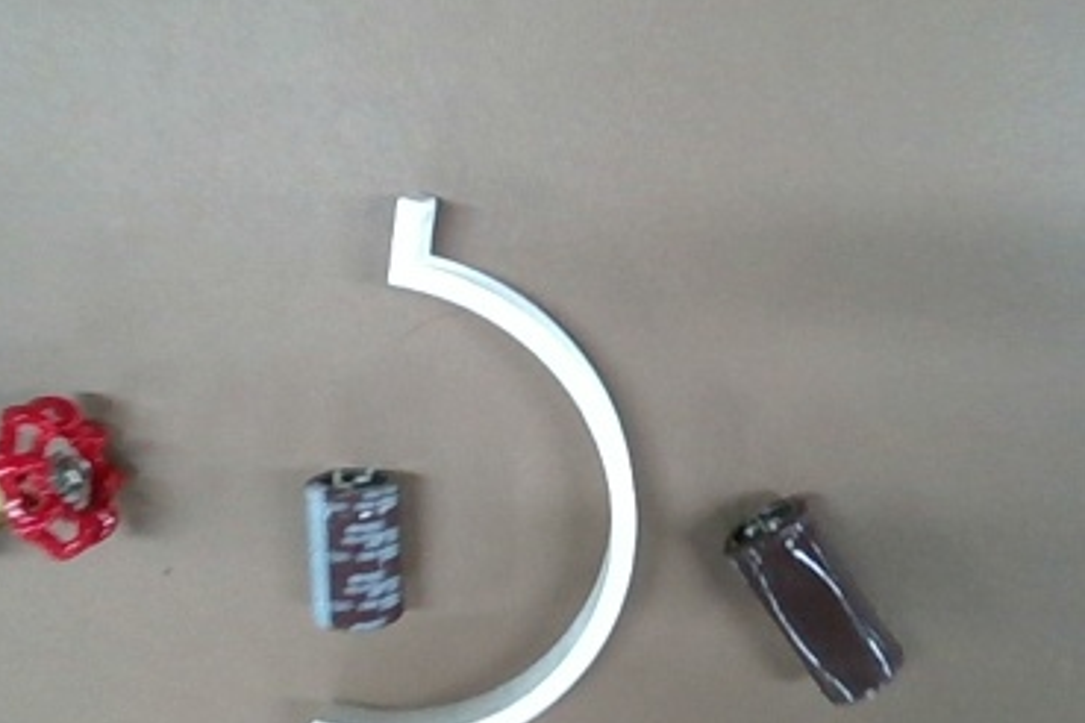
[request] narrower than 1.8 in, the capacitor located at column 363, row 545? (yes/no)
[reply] yes
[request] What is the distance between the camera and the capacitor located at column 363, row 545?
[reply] 36.0 cm
